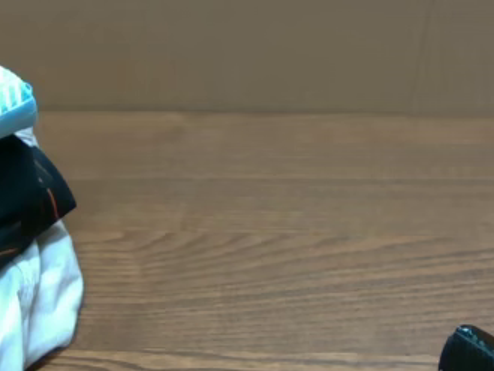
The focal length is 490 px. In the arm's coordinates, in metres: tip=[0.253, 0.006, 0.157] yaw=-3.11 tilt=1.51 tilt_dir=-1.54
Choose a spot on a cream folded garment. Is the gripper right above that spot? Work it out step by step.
Cream folded garment: pixel (41, 298)
Going straight down, the gripper lands: below the picture
Error right in the picture ≈ -0.107 m
Error up in the picture ≈ 0.159 m
Picture right, in the arm's axes = (cos(yaw), sin(yaw)) = (cos(-3.11), sin(-3.11)) = (-1.000, -0.032)
Picture up, in the arm's axes = (-sin(yaw), cos(yaw)) = (0.032, -1.000)
Move = error right × picture right + error up × picture up = -0.107 × (-1.000, -0.032) + 0.159 × (0.032, -1.000) = (0.112, -0.156) m
Target = tip + move = (0.253, 0.006) + (0.112, -0.156) = (0.365, -0.150) m
Length of the move = √(0.112² + (-0.156)²) = 0.192 m
Lined up (within 0.02 m)? 0.192 ≥ 0.02, so no
